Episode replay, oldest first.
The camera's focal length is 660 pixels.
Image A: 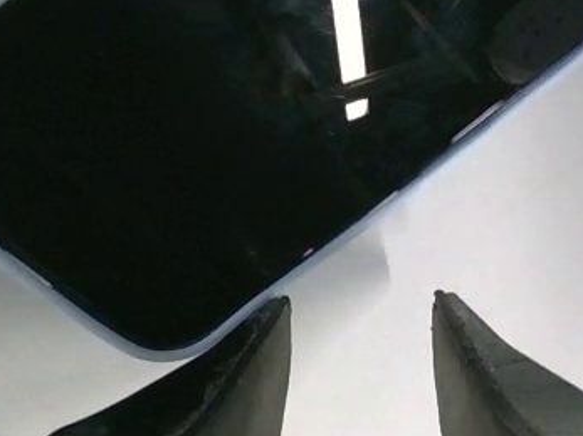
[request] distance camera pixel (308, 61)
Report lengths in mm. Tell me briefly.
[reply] Roughly 120 millimetres.
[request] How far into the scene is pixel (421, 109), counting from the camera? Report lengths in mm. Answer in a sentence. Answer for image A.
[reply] Pixel (421, 109) sits about 133 millimetres away.
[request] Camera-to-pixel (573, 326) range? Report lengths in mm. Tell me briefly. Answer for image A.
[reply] About 201 millimetres from the camera.
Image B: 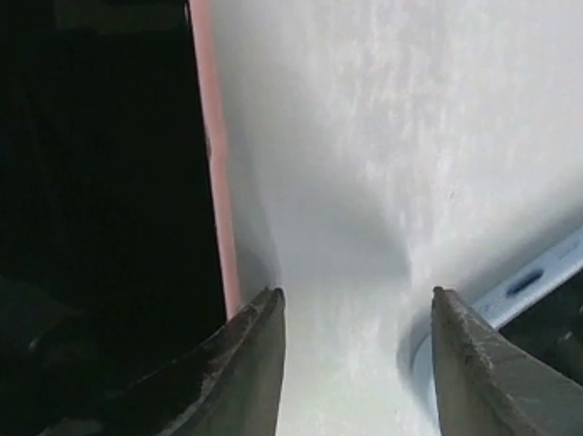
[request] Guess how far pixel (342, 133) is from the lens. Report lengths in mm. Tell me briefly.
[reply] Looks like 143 millimetres.
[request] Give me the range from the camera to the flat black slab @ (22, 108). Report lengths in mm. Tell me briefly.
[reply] Somewhere near 118 millimetres.
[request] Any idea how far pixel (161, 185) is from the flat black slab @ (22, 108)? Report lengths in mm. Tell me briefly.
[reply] Around 27 millimetres.
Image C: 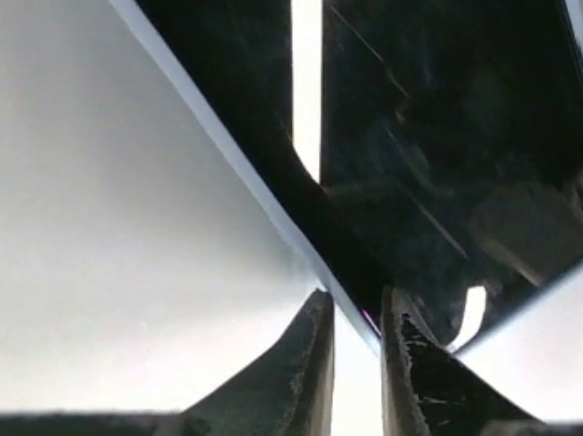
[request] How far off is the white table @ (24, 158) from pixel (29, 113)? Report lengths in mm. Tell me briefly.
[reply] Straight line: 9 millimetres.
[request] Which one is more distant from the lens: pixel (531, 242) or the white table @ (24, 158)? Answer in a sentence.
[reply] That would be pixel (531, 242).
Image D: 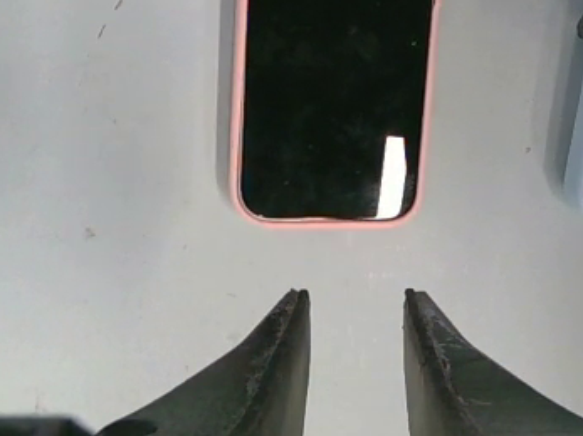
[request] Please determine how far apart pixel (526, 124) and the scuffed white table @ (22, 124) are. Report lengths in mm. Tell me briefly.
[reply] 198 millimetres or so.
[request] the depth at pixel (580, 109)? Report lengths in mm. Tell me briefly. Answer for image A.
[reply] 162 millimetres.
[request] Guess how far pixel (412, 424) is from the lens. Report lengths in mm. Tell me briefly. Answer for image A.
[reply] 193 millimetres from the camera.
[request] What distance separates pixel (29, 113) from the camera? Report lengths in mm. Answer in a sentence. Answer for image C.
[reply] Pixel (29, 113) sits about 120 millimetres away.
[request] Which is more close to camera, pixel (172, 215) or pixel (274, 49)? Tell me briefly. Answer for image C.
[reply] Closer: pixel (274, 49)
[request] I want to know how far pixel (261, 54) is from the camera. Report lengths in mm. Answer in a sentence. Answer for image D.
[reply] I'd say 240 millimetres.
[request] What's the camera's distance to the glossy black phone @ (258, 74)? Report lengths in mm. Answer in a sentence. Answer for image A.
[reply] It's about 118 millimetres away.
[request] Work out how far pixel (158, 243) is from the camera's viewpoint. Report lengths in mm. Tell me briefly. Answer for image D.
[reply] Around 256 millimetres.
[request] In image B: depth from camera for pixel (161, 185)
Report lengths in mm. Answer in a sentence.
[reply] I'd estimate 128 millimetres.
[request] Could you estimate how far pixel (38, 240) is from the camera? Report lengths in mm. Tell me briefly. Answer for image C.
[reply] Approximately 131 millimetres.
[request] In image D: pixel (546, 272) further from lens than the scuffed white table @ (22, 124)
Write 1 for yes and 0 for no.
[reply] 1
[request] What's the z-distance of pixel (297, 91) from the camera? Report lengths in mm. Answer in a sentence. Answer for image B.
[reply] Its depth is about 138 millimetres.
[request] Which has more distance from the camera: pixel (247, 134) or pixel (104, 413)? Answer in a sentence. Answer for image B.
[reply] Pixel (247, 134), it's more distant.
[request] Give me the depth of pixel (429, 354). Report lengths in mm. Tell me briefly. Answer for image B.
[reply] Depth: 170 millimetres.
